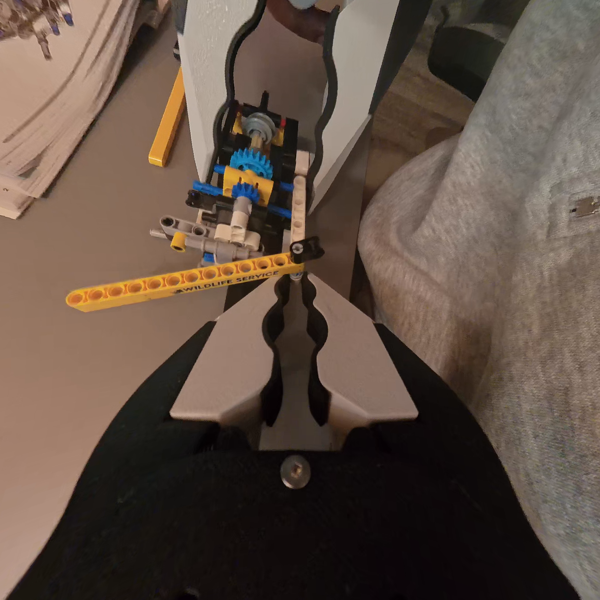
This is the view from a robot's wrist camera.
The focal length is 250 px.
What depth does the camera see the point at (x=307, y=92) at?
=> Looks like 223 millimeters.
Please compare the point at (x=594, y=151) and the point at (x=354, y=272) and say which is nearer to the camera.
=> Pretty sure it's the point at (x=594, y=151).
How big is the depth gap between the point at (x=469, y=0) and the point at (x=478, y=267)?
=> The point at (x=469, y=0) sits 58 millimeters further back.
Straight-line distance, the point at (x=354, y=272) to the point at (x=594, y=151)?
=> roughly 133 millimeters
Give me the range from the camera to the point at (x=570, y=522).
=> I'd say 84 millimeters.
